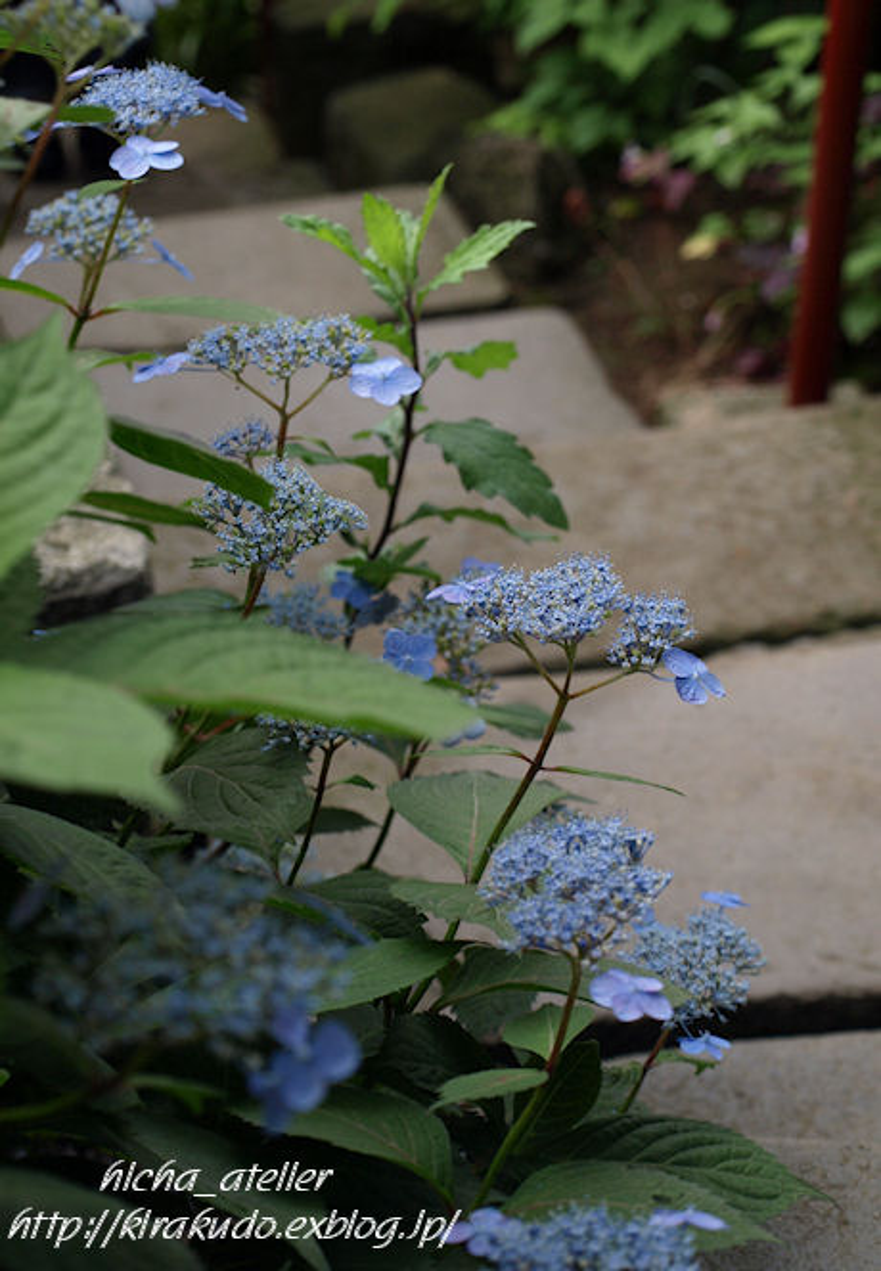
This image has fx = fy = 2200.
line length the single blue floret at column 303, row 1067 to the pink-tinged flower at column 631, row 996: 14.5 centimetres.
length of the pink-tinged flower at column 631, row 996: 2.4 centimetres.
viewer distance to the blue hydrangea flower cluster at column 184, row 963: 52.1 centimetres.
proximity winner the lacecap hydrangea bloom at column 539, row 600 vs the single blue floret at column 303, row 1067: The single blue floret.
the pink-tinged flower at column 631, row 996 z distance from camera: 61.9 centimetres.
